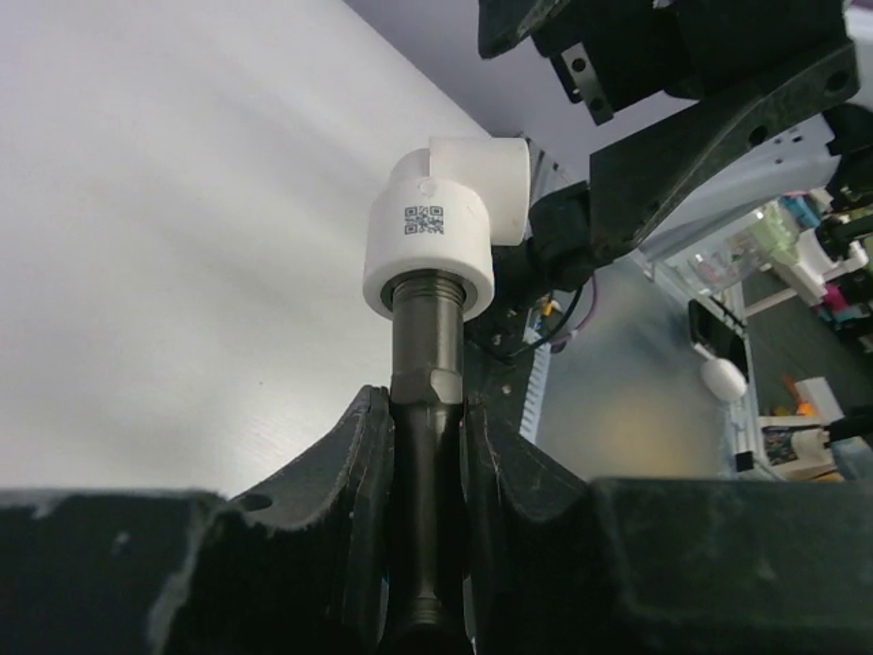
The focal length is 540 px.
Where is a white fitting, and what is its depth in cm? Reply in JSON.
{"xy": [434, 219], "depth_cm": 14.6}
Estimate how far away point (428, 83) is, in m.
0.709
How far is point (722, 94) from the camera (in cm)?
21.1
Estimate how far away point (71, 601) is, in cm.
2.9
